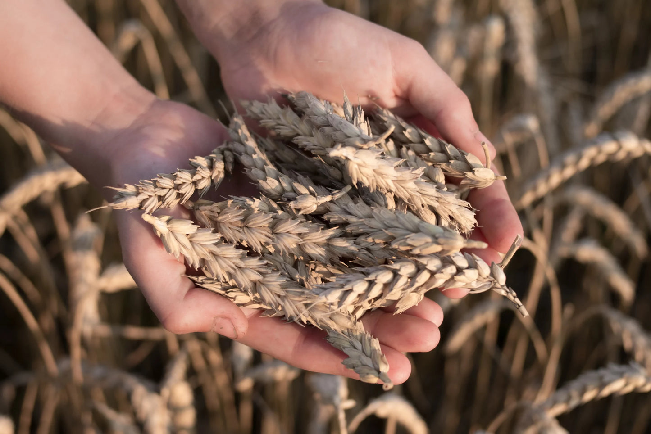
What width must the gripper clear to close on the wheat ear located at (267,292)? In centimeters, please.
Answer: 1.5 centimetres
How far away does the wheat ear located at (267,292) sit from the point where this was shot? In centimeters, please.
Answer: 25.3 centimetres
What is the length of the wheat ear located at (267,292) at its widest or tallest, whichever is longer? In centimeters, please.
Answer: 11.3 centimetres
